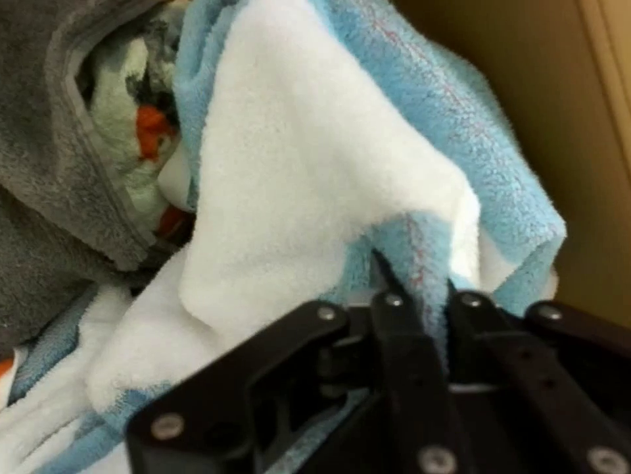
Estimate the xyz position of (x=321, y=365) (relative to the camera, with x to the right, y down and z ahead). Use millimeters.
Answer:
(1, 32, 120)

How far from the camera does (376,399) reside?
91mm

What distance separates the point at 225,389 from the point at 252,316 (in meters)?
0.067

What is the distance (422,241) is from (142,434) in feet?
0.277

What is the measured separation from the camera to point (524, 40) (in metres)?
0.195

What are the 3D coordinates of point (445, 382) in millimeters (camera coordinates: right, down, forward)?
(24, 27, 90)

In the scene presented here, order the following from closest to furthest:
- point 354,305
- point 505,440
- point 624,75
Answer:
point 505,440 < point 354,305 < point 624,75

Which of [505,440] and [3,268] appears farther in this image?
[3,268]

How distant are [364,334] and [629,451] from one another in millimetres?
52

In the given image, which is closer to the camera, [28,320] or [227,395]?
[227,395]

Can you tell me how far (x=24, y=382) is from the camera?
0.733ft

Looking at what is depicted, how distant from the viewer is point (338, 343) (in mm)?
120

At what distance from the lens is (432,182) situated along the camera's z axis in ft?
0.446

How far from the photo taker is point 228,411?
9.0cm

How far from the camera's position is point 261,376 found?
9.9 centimetres

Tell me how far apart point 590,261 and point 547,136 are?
0.238 feet

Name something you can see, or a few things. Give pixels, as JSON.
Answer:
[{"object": "towel", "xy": [292, 165]}]

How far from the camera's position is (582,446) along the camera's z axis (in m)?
0.072
